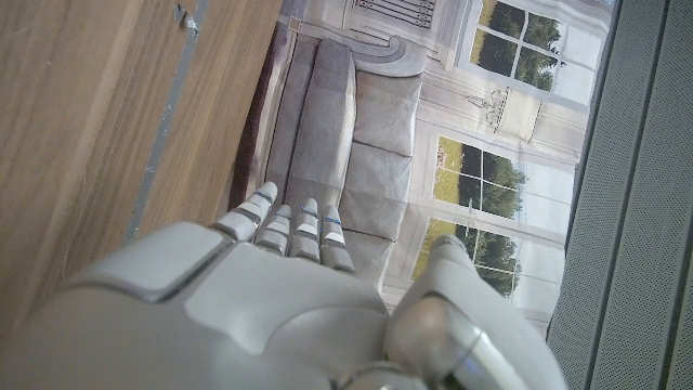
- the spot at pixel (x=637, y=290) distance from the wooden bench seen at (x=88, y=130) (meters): 1.612
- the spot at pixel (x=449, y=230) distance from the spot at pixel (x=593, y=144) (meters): 1.311
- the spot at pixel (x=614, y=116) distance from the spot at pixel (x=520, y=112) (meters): 1.113
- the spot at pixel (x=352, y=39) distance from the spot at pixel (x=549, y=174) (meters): 0.604
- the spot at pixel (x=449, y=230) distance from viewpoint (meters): 0.564
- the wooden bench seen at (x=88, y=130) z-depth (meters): 0.175
